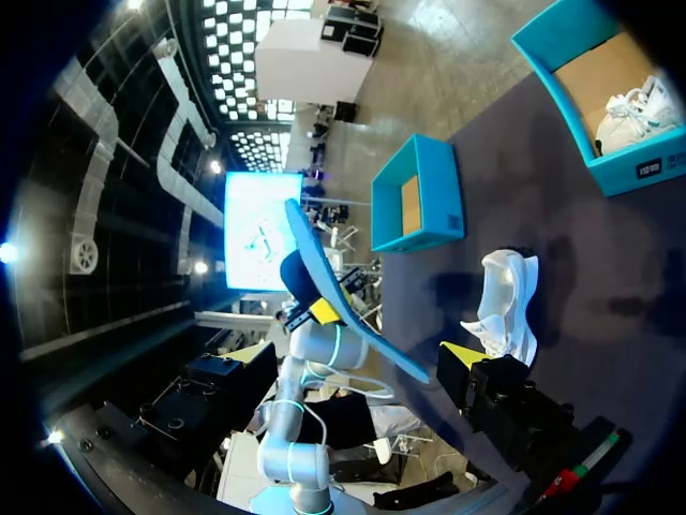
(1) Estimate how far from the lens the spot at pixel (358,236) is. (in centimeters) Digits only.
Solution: 424.9
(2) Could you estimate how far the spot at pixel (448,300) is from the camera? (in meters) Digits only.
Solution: 0.628
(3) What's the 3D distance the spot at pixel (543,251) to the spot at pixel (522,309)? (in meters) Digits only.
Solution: 0.124
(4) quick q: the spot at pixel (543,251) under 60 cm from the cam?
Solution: Yes
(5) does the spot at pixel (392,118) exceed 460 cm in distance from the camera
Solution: No
